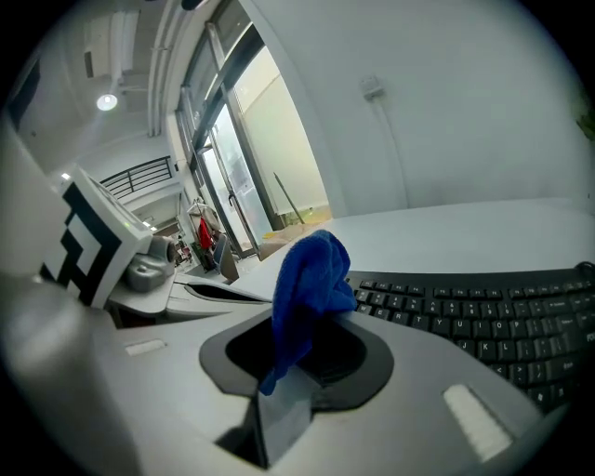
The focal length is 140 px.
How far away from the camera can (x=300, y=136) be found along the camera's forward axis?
102.2cm

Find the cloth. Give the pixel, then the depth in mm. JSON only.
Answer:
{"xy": [307, 289], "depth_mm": 78}

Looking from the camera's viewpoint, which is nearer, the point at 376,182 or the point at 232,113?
the point at 376,182

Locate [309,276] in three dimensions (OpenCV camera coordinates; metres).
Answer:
(0.006, 0.024, 0.078)

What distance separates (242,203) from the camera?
79.87 inches

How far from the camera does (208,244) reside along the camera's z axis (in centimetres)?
262.0

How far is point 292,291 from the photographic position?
0.07 metres

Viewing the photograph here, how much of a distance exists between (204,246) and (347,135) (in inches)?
122.34

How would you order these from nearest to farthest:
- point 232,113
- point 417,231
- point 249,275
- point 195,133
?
point 417,231 < point 249,275 < point 232,113 < point 195,133

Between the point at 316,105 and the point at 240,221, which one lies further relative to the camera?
the point at 240,221

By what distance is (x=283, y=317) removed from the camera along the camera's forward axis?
7.3cm

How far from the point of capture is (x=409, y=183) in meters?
0.47

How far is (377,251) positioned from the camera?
0.28 meters

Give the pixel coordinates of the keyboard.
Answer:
(474, 317)

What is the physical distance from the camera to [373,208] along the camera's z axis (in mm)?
616

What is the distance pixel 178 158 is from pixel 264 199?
11.722ft

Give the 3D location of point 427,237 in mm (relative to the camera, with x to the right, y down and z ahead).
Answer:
(275, 8, 241)

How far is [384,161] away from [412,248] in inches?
17.56

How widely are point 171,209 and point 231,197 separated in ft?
11.12
